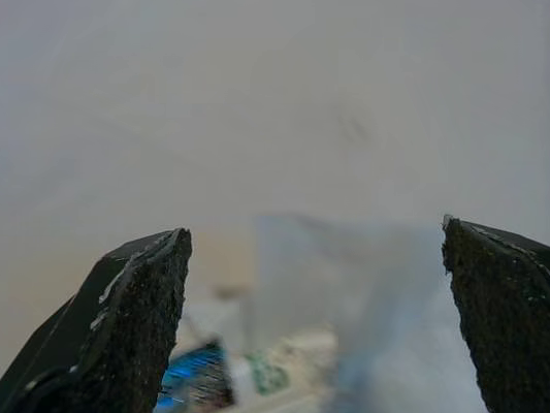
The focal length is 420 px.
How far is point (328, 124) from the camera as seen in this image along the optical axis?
0.21 m

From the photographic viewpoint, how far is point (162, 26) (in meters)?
0.23

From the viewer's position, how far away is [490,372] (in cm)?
8.2

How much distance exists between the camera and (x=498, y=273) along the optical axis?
0.264ft

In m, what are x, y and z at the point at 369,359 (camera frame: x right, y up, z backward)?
(0.031, -0.050, -0.138)

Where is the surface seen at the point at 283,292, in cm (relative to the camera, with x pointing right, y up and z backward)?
(0.3, -3.0, -14.8)

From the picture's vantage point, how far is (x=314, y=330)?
14.2cm

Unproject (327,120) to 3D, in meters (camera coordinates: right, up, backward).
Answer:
(0.026, 0.043, -0.207)

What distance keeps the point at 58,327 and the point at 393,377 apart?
10.7cm

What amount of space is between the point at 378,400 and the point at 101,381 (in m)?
0.10

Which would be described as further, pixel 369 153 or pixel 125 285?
pixel 369 153

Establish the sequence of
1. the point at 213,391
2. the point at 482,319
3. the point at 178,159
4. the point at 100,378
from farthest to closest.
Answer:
the point at 178,159, the point at 213,391, the point at 482,319, the point at 100,378

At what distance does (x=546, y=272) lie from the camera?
0.07 metres

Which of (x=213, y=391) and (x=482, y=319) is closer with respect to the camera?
(x=482, y=319)

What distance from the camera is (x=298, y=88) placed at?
21.8 centimetres

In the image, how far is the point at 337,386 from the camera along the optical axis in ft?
0.44

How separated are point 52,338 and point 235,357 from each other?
79mm

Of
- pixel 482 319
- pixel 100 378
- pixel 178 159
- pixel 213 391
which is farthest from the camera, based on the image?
pixel 178 159

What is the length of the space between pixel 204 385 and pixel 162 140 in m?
0.11

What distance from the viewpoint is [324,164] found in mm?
189

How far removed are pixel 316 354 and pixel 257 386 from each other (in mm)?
22

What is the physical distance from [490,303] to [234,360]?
0.08 meters
